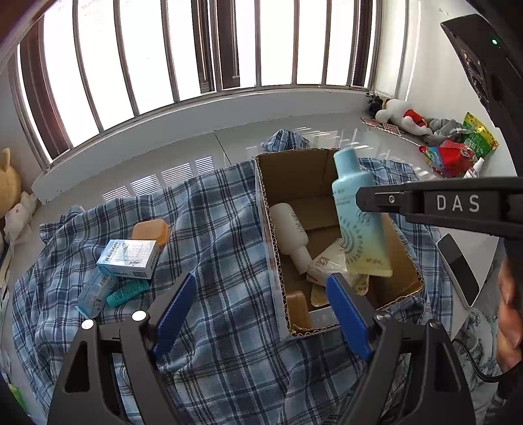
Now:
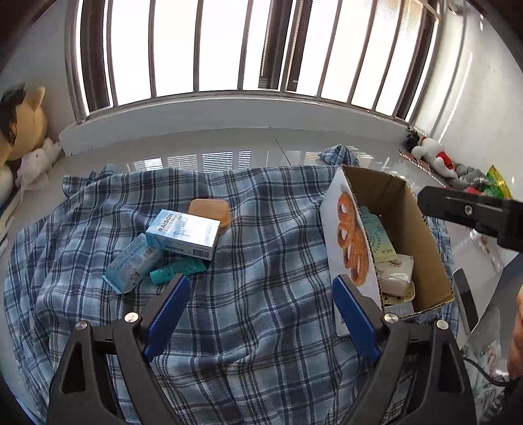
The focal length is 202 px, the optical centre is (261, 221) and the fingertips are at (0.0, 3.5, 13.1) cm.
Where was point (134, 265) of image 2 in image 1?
[94, 294]
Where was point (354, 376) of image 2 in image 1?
[304, 384]
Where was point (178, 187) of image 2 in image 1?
[125, 215]
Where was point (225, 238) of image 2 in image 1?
[162, 255]
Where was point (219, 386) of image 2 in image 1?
[172, 393]
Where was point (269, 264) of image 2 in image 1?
[201, 275]
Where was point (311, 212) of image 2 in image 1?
[246, 211]
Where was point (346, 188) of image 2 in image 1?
[259, 179]
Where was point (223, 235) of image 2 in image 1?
[162, 252]
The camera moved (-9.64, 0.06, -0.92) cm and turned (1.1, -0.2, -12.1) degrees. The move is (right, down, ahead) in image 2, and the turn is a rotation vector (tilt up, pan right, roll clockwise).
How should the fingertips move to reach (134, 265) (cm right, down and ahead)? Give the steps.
Match in image 1: (94, 294)
Lens distortion: too large to triangulate
Estimated depth ≈ 20.4 cm
Right of the camera ≈ -15.3 cm
Down from the camera ≈ 5.4 cm
Offset = (right, down, depth) − fingertips = (-15.3, 5.4, 20.4) − (0.0, 3.5, 13.1) = (-15.3, 1.9, 7.3) cm
Between the fingers? no
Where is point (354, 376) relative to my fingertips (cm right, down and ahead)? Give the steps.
Match in image 1: (304, 384)
Lens distortion: too large to triangulate
Estimated depth ≈ 15.5 cm
Right of the camera ≈ 10.4 cm
Down from the camera ≈ 17.2 cm
Offset = (right, down, depth) − fingertips = (10.4, 17.2, 15.5) − (0.0, 3.5, 13.1) = (10.4, 13.7, 2.4) cm
Between the fingers? no
